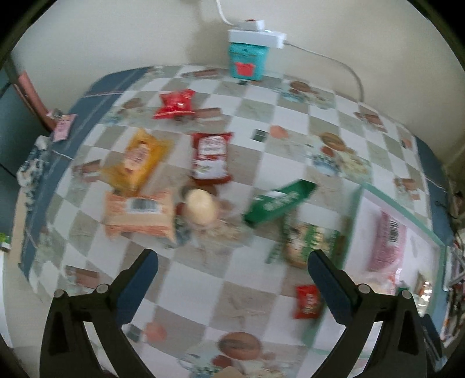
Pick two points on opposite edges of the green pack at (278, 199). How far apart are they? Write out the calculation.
True span ≈ 2.7 cm
Opposite edges: (274, 189), (284, 213)
Span in pixels = √((284 - 274)² + (213 - 189)²) = 26 px
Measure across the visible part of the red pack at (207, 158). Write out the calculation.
True span ≈ 4.4 cm
Opposite edges: (193, 158), (227, 158)
Span in pixels = 227 - 193 = 34 px
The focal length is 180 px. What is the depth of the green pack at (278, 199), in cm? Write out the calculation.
Depth = focal length × true span / span in pixels = 180 × 2.7 / 26 = 18.7 cm
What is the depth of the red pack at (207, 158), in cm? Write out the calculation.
Depth = focal length × true span / span in pixels = 180 × 4.4 / 34 = 23.3 cm
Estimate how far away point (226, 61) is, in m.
0.358
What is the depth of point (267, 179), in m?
0.236
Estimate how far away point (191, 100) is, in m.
0.309
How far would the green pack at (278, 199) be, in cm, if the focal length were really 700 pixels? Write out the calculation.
Depth = focal length × true span / span in pixels = 700 × 2.7 / 26 = 72.7 cm
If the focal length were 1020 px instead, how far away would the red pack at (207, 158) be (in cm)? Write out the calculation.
Depth = focal length × true span / span in pixels = 1020 × 4.4 / 34 = 132.0 cm
